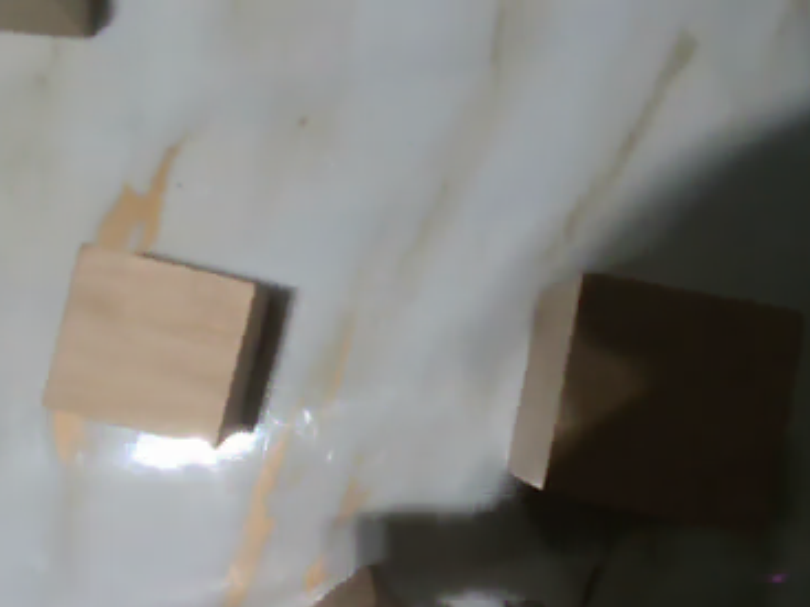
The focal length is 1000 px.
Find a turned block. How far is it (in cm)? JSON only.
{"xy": [160, 327], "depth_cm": 27.4}
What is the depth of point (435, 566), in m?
0.321
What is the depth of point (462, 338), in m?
0.320
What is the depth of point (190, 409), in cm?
27.5
